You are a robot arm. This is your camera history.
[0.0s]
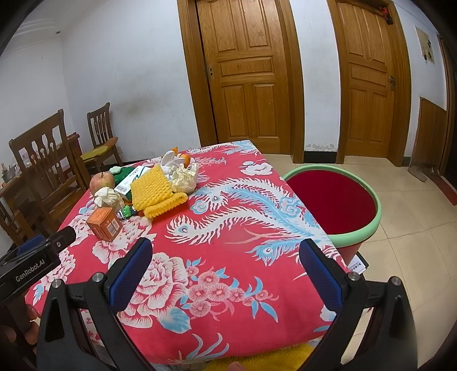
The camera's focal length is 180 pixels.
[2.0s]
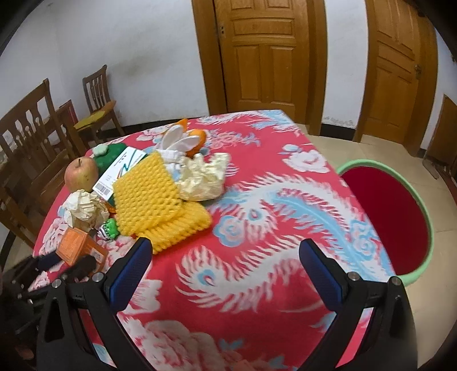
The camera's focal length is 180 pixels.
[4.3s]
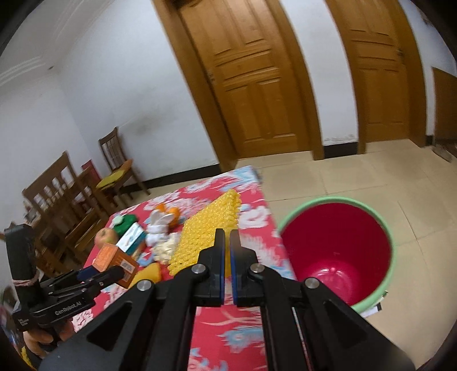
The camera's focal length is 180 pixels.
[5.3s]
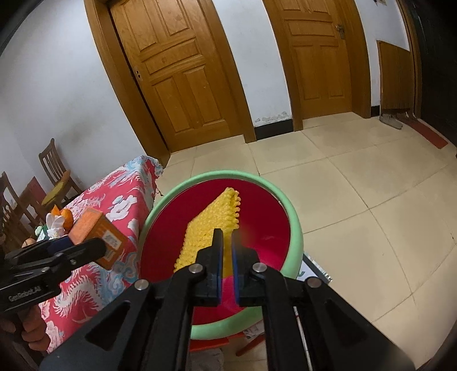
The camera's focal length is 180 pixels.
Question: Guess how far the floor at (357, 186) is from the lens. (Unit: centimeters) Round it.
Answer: 79 cm

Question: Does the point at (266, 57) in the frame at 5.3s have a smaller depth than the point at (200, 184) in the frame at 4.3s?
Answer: No

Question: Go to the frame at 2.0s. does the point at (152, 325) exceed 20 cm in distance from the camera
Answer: No

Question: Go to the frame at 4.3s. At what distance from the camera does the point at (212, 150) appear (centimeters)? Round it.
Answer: 165 cm

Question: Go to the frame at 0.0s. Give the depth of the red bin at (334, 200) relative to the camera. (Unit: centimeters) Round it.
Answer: 41 cm

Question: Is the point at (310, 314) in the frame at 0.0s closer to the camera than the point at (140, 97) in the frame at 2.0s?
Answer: Yes

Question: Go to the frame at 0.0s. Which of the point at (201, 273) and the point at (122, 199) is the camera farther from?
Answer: The point at (122, 199)

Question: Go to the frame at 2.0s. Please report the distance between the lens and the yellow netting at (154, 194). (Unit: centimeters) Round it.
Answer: 17 cm

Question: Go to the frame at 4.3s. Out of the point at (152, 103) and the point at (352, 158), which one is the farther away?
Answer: The point at (152, 103)

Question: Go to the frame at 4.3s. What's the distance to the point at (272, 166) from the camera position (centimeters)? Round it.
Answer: 158 cm

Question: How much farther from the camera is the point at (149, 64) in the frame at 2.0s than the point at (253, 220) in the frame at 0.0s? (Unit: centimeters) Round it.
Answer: 93 cm

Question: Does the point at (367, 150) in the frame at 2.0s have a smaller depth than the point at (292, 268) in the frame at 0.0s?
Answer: No

